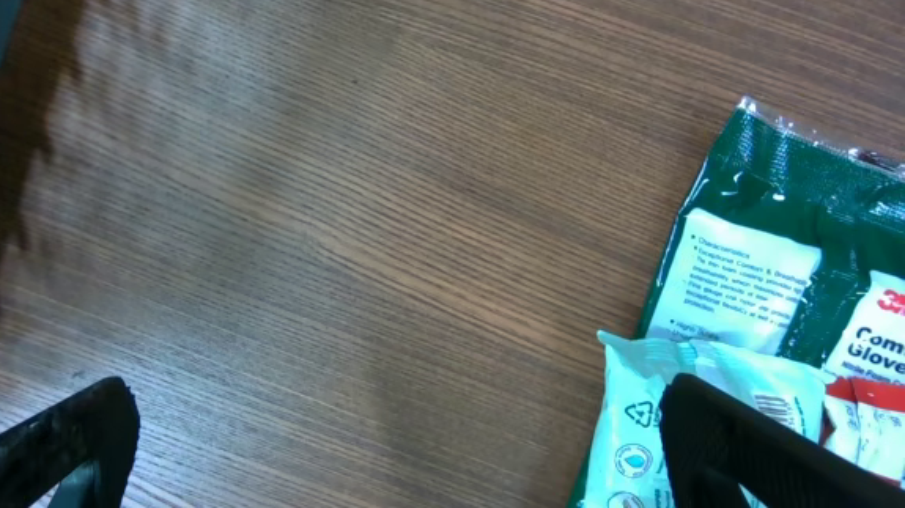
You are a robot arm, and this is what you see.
Q1. After a vertical cut through the gripper's center, which piece, right or left, should I keep to hold on to the package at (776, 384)?
(A) left
(B) right
A1. B

Q2. To look directly at the package, should a person sharing the camera's viewpoint turn right or left?
(A) right
(B) left
A2. A

